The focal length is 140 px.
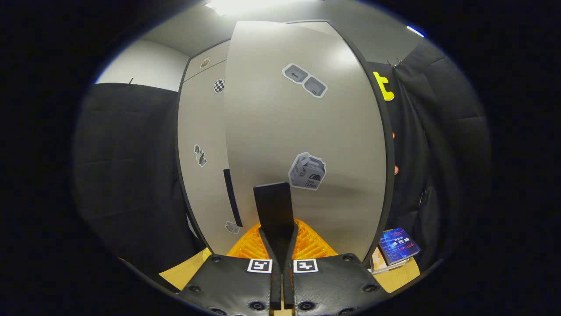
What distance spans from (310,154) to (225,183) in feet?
0.66

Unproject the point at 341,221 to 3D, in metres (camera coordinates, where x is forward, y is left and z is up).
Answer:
(0.228, -0.113, -0.132)

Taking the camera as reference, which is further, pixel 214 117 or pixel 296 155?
pixel 214 117

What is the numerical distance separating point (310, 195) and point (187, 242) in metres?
1.21

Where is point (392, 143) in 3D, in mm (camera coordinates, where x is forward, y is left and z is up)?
(190, -198, 36)

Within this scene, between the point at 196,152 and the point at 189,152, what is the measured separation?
3.4 cm

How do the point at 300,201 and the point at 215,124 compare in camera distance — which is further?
the point at 215,124

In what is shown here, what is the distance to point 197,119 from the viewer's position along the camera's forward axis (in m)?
0.30

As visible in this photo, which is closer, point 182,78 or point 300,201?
point 300,201

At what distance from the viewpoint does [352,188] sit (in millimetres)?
217

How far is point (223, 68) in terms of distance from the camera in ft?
0.87

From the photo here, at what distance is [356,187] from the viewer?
0.21 m

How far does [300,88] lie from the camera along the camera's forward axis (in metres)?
0.21

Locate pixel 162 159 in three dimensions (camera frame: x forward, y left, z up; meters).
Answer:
(0.769, 0.906, 0.017)

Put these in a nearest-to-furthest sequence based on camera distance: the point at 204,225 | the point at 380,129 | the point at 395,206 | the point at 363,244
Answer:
the point at 380,129
the point at 363,244
the point at 204,225
the point at 395,206

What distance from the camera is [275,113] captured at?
0.23 m

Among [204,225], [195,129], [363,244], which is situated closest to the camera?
[363,244]

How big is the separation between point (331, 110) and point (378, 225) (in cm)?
27.4

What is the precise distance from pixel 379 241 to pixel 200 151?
807 millimetres

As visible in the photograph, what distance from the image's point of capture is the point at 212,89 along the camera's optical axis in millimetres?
278

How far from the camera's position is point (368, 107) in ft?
0.63

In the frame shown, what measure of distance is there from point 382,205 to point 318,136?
19.6 cm

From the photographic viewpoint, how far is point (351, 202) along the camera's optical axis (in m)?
0.22
